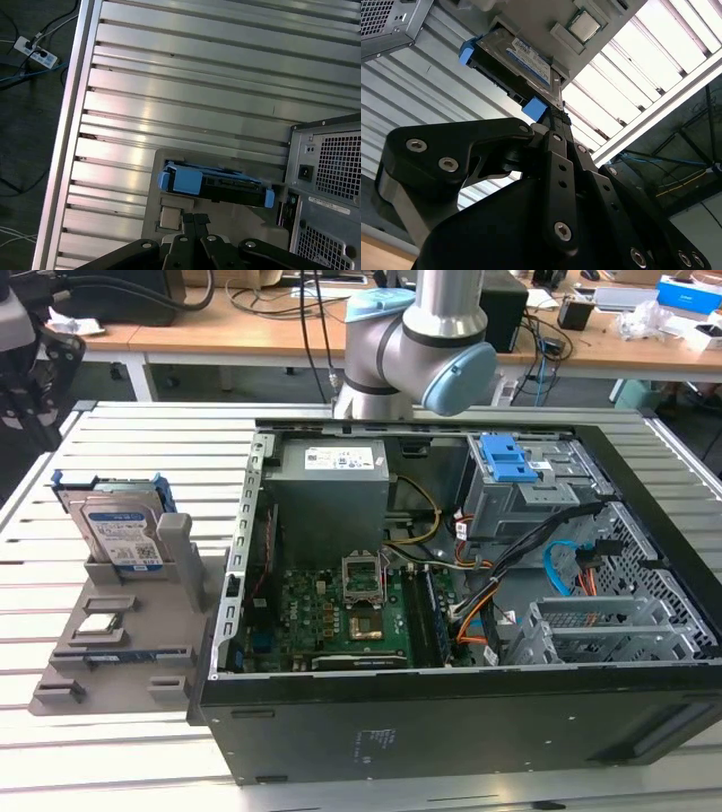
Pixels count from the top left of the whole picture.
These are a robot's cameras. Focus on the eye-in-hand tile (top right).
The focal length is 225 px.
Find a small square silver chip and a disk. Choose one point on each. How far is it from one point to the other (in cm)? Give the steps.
Small square silver chip: at (585, 25), depth: about 30.2 cm
Disk: at (510, 56), depth: about 22.2 cm
Difference across the image: about 11.4 cm
Depth difference = 30.2 - 22.2 = 8.0 cm
Total distance = sqrt(difference across the image^2 + depth difference^2) = sqrt(11.4^2 + 8.0^2) = 13.9 cm
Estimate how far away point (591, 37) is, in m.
0.31
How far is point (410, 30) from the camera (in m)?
0.32
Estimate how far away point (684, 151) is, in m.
1.36
